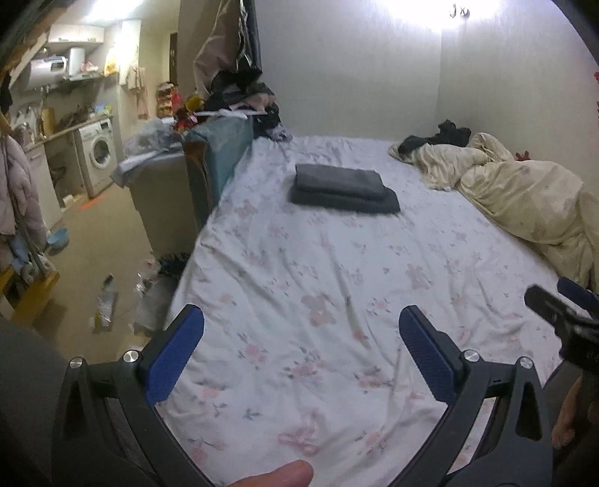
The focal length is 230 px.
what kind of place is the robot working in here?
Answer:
A cluttered home with a bed
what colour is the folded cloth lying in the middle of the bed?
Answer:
The folded cloth is dark grey.
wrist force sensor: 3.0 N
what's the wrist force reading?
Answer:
3.0 N
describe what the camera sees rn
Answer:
A gripper with blue pads is over a bed with a white floral sheet, with a folded dark cloth and a crumpled beige blanket on it, and a washing machine and clutter in the area to the left.
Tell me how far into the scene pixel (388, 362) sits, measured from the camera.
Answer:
Looks like 277 millimetres.
